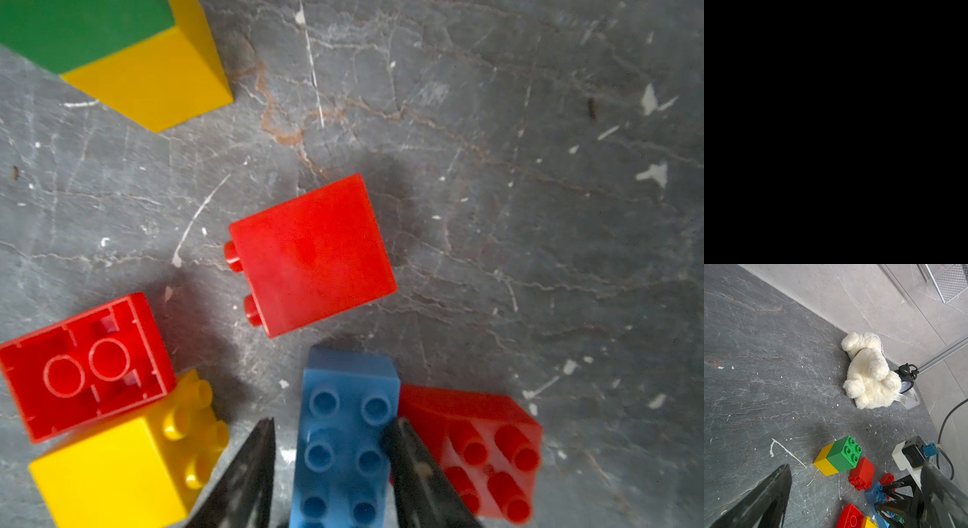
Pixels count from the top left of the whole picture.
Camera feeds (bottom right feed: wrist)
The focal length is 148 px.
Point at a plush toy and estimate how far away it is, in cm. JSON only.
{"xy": [870, 373], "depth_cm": 33.7}
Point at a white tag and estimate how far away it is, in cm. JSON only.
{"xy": [901, 399], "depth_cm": 40.6}
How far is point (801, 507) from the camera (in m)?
0.212
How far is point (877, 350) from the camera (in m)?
0.447
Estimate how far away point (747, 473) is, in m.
0.189
